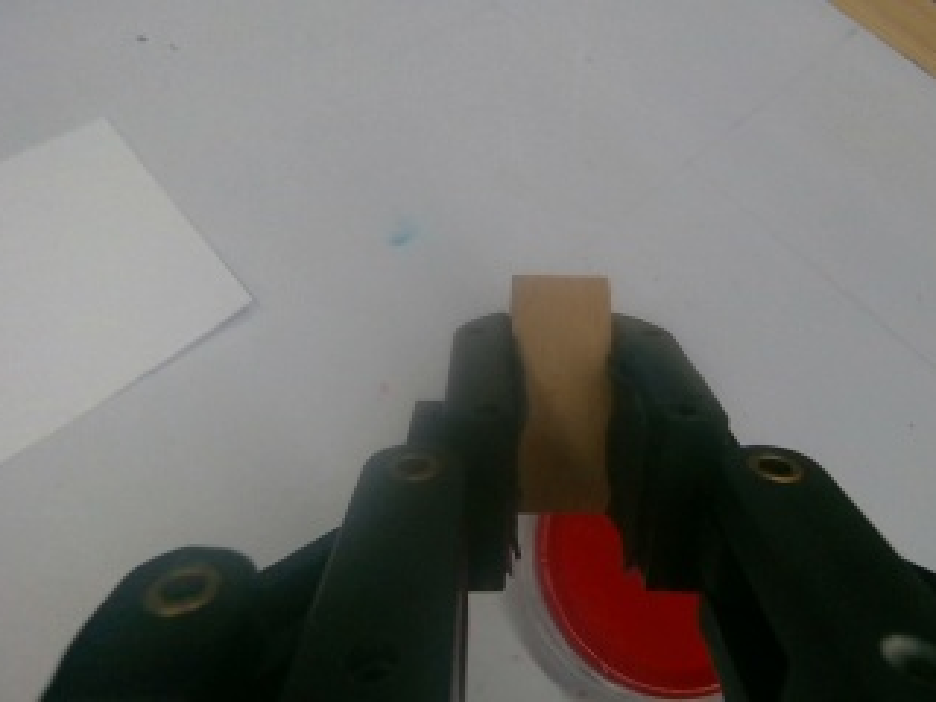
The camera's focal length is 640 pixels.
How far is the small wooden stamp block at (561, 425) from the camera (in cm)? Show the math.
True size: about 4.1 cm
Endpoints: (561, 276), (561, 510)
Size in the image = 510 - 276 = 234 px
Depth = focal length * true size / size in the image = 640 * 4.1 / 234 = 11.2 cm
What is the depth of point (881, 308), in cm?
24.8
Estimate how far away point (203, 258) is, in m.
0.216
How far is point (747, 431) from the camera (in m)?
0.217
